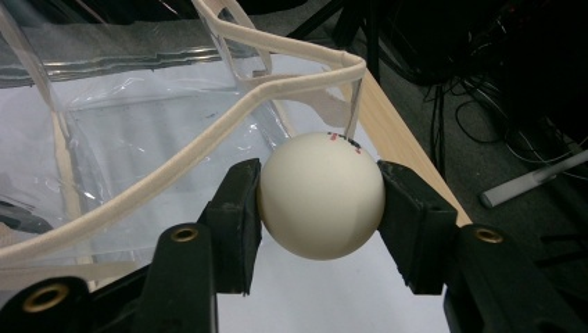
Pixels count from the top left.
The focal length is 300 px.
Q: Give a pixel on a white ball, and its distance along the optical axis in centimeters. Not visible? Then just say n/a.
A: (319, 193), 8.0 cm
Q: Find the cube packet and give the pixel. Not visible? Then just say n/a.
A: n/a
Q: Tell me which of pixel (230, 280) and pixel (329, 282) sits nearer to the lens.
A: pixel (230, 280)
